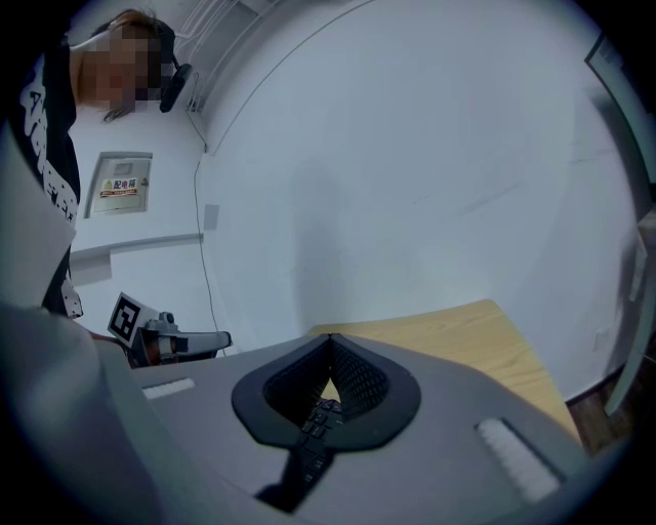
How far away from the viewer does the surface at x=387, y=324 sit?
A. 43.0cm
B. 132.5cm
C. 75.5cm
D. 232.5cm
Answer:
A.
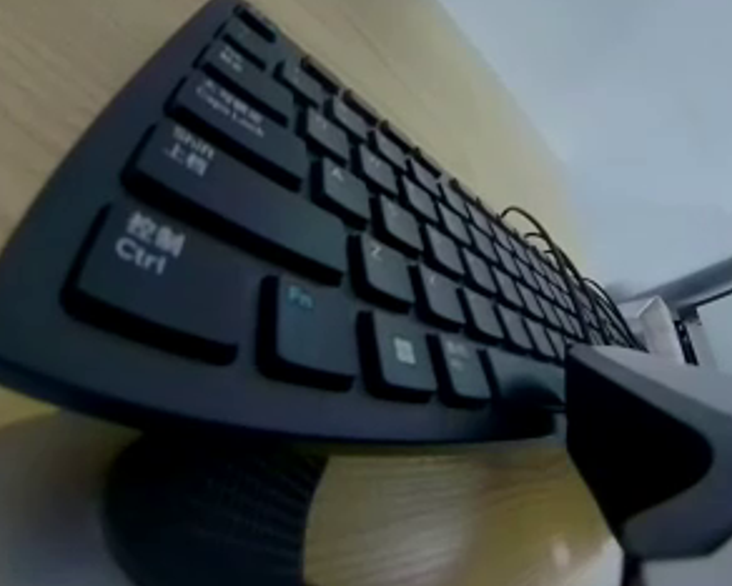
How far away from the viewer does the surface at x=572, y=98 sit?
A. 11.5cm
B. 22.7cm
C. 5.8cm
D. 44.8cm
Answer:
D.
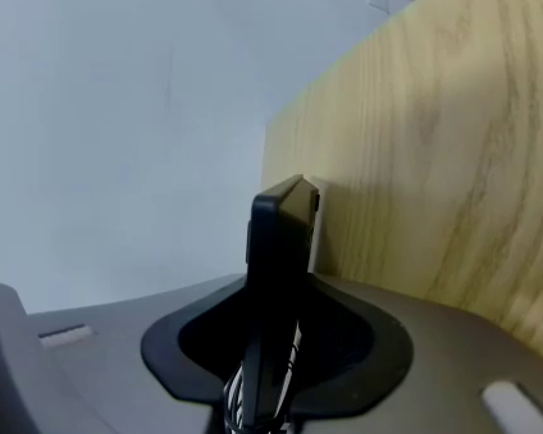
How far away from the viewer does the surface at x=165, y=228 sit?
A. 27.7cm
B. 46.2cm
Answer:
B.
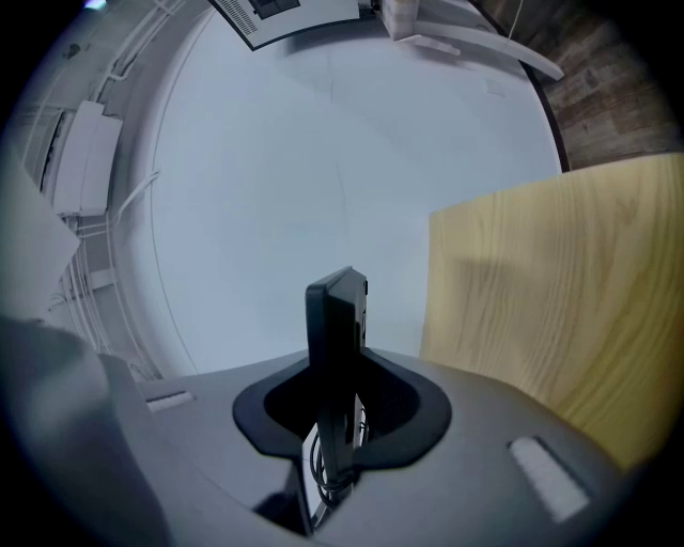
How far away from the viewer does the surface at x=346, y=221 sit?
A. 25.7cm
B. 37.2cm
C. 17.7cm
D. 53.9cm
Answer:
B.
